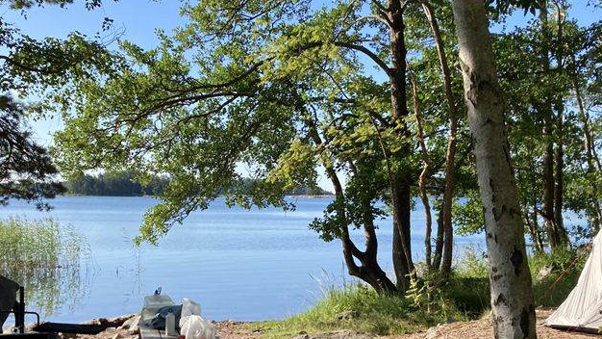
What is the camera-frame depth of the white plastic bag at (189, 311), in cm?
515.2
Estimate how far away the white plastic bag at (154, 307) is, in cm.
642.6
